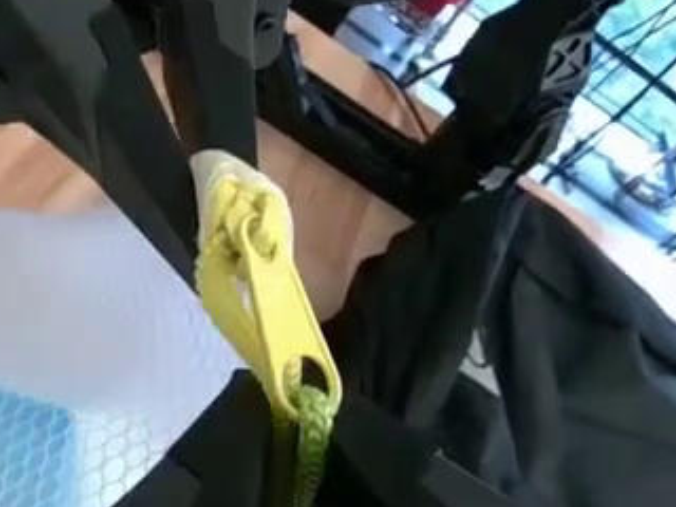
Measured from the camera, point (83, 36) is 11.3 centimetres away.
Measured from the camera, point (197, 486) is 6.4 centimetres away.
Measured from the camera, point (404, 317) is 38.3 centimetres away.
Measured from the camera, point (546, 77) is 46.4 centimetres away.
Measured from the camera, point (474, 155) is 52.5 centimetres away.
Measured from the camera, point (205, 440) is 7.5 centimetres away.
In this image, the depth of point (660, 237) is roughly 302.6 centimetres.
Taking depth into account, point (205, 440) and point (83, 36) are 7.5 centimetres apart.
